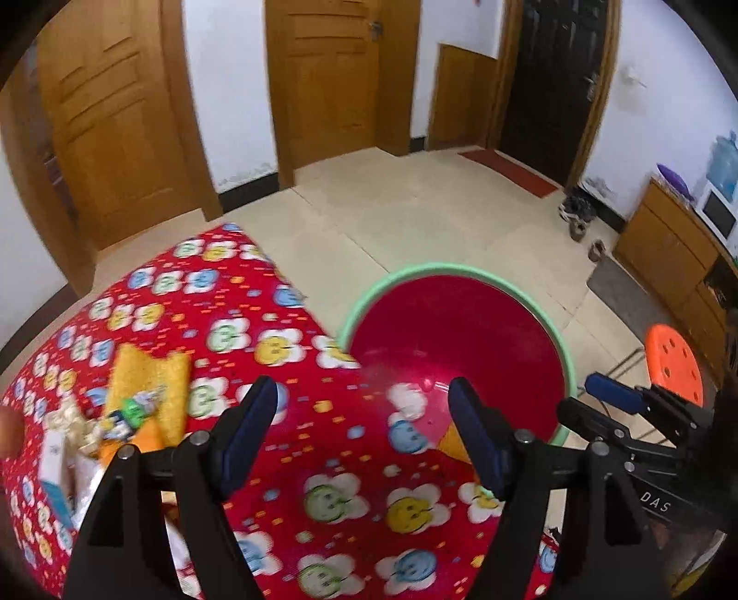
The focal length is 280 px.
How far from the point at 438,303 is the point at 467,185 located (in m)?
1.539

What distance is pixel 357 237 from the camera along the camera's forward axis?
1.193 m

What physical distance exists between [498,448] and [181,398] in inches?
8.10

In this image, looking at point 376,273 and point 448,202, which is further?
point 448,202

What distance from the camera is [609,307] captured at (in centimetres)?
97.1

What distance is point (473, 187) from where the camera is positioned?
61.54 inches

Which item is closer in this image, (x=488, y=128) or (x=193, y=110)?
(x=193, y=110)

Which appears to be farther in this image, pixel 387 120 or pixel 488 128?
pixel 488 128

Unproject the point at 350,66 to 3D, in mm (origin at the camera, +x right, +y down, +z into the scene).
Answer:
(-95, -1496, 1302)

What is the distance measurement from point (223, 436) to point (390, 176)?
1729 mm

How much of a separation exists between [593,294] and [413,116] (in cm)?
156.3

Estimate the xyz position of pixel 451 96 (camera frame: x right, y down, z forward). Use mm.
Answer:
(631, -1533, 1596)

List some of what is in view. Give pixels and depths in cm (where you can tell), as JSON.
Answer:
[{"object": "low wooden cabinet", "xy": [669, 249]}, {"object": "red flowered cloth", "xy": [286, 462], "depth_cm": 16.2}, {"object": "orange stool", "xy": [674, 365]}, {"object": "small white box", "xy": [52, 466]}]

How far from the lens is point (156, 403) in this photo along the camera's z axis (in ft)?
0.531

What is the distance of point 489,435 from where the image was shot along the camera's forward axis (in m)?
0.075

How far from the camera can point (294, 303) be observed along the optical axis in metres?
0.250

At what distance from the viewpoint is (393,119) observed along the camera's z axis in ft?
5.391

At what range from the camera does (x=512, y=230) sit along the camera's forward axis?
1283 millimetres
